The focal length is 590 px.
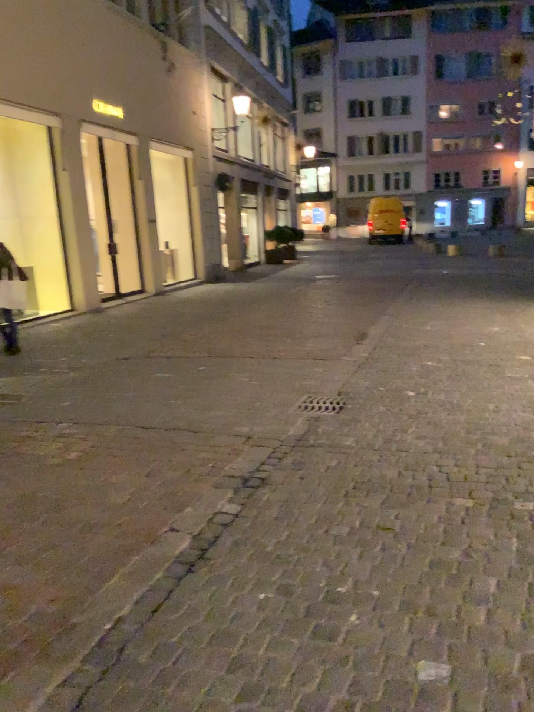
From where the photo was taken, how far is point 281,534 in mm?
2641

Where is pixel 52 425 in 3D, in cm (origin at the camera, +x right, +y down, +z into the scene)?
(-157, 57, 434)

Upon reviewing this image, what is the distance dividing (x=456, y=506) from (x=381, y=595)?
32.1 inches

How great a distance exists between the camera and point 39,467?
11.7 ft

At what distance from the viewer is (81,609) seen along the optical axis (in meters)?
2.18

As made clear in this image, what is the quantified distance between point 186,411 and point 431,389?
6.39ft

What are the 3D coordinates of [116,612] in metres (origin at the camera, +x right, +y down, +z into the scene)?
(-0.55, 0.97, 2.16)

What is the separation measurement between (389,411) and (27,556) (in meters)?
2.62

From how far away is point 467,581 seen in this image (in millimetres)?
2160

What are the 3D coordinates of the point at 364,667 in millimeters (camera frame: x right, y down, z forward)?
(296, 960, 1770)

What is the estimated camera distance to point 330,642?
1894 millimetres

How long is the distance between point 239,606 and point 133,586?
459mm

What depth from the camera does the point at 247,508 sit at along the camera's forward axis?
9.57ft

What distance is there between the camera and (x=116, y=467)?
3.51 meters

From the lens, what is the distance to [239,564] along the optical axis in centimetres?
241

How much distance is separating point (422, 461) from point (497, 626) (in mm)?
1453

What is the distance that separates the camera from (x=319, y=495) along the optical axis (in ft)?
9.88
